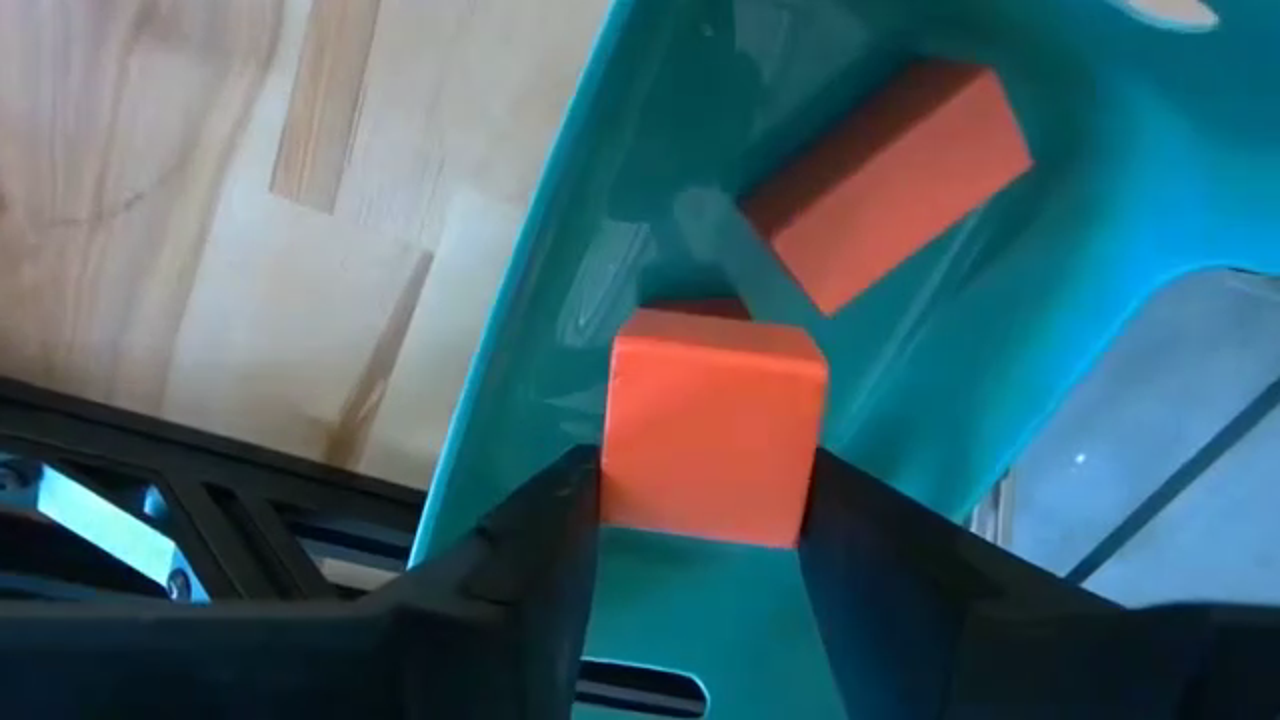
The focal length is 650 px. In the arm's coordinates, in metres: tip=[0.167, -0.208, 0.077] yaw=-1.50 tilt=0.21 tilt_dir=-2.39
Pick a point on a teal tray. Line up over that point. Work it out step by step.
Teal tray: at (563, 263)
Going straight down, the gripper lands at: (704, 479)
Gap right in the picture ≈ -0.022 m
Gap up in the picture ≈ 0.007 m
Picture right, in the arm's axes = (cos(yaw), sin(yaw)) = (cos(-1.50), sin(-1.50)) = (0.071, -0.997)
Picture up, in the arm's axes = (-sin(yaw), cos(yaw)) = (0.997, 0.071)
Move = gap right × picture right + gap up × picture up = -0.022 × (0.071, -0.997) + 0.007 × (0.997, 0.071) = (0.005, 0.022) m
Target = tip + move = (0.167, -0.208) + (0.005, 0.022) = (0.172, -0.186) m
Length of the move = √(0.005² + 0.022²) = 0.023 m
Lined up to begin with (within 0.02 m)? 0.023 ≥ 0.02, so no
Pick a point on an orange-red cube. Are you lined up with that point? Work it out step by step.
Orange-red cube: at (715, 403)
Going straight down, the gripper lands at: (704, 479)
Gap right in the picture ≈ -0.002 m
Gap up in the picture ≈ 0.020 m
Picture right, in the arm's axes = (cos(yaw), sin(yaw)) = (cos(-1.50), sin(-1.50)) = (0.071, -0.997)
Picture up, in the arm's axes = (-sin(yaw), cos(yaw)) = (0.997, 0.071)
Move = gap right × picture right + gap up × picture up = -0.002 × (0.071, -0.997) + 0.020 × (0.997, 0.071) = (0.020, 0.003) m
Target = tip + move = (0.167, -0.208) + (0.020, 0.003) = (0.187, -0.205) m
Length of the move = √(0.020² + 0.003²) = 0.02022 m
Lined up (within 0.02 m)? 0.02022 ≥ 0.02, so no
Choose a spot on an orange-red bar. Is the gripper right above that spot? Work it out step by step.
Orange-red bar: at (891, 177)
Going straight down, the gripper lands at: (704, 479)
Gap right in the picture ≈ 0.055 m
Gap up in the picture ≈ 0.035 m
Picture right, in the arm's axes = (cos(yaw), sin(yaw)) = (cos(-1.50), sin(-1.50)) = (0.071, -0.997)
Picture up, in the arm's axes = (-sin(yaw), cos(yaw)) = (0.997, 0.071)
Move = gap right × picture right + gap up × picture up = 0.055 × (0.071, -0.997) + 0.035 × (0.997, 0.071) = (0.039, -0.052) m
Target = tip + move = (0.167, -0.208) + (0.039, -0.052) = (0.206, -0.260) m
Length of the move = √(0.039² + (-0.052)²) = 0.065 m
Lined up (within 0.02 m)? 0.065 ≥ 0.02, so no
